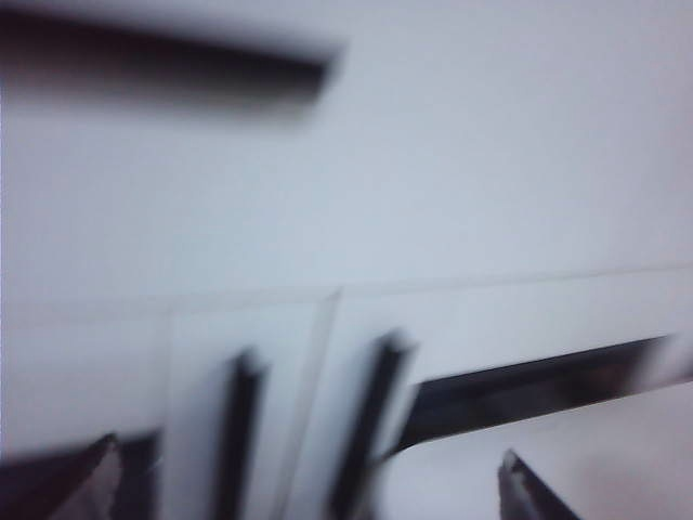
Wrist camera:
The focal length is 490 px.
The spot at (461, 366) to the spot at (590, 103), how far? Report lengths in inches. Somewhere around 6.2 in.
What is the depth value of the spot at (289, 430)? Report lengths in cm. Depth: 25.4 cm.
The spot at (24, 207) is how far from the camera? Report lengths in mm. It's 142 mm away.
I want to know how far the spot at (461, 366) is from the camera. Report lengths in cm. Roughly 29.3 cm from the viewpoint.
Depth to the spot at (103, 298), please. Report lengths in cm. The camera is 16.8 cm from the spot at (103, 298).
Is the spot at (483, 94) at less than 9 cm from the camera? no
